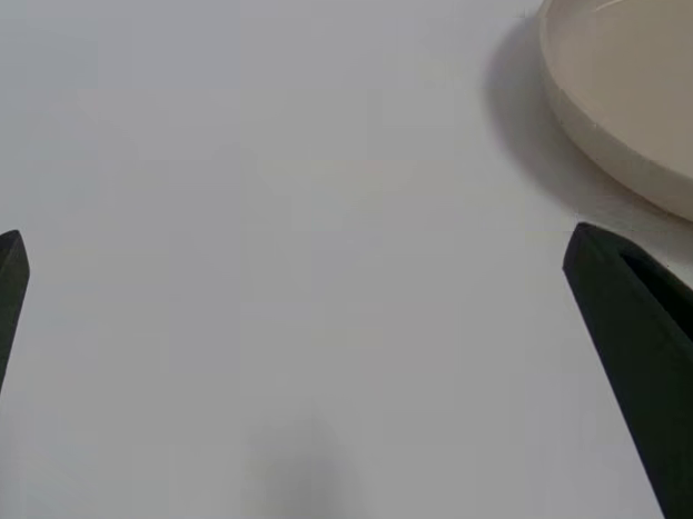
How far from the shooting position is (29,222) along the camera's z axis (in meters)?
0.305

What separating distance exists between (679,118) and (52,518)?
29.3 cm

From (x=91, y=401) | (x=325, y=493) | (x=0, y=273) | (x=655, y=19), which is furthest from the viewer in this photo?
(x=655, y=19)

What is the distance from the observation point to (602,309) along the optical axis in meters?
0.117

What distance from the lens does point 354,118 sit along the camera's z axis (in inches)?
13.51

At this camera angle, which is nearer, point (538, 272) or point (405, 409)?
point (405, 409)

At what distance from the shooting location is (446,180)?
31.1cm

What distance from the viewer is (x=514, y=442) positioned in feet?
0.751

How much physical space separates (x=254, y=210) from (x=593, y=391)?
14.8 cm

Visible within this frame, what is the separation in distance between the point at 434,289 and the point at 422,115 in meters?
0.105

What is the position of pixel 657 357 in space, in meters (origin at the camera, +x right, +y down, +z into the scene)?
(0.041, 0.013, 0.101)

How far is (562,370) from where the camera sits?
0.809 ft

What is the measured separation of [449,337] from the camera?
25.7cm

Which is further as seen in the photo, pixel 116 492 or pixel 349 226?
pixel 349 226

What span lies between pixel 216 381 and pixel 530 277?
0.396ft

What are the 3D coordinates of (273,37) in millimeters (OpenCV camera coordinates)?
(-41, -122, 395)

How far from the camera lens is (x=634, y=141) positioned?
12.44 inches

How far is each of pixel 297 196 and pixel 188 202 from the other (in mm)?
48

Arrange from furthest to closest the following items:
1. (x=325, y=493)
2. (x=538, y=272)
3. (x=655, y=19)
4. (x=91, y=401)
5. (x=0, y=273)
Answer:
(x=655, y=19) > (x=538, y=272) > (x=91, y=401) > (x=325, y=493) > (x=0, y=273)

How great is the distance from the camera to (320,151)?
0.328m

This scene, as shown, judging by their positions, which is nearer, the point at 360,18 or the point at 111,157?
the point at 111,157

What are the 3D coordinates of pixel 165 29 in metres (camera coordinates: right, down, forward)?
(-0.105, -0.133, 0.408)

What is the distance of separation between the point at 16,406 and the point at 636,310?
0.212m
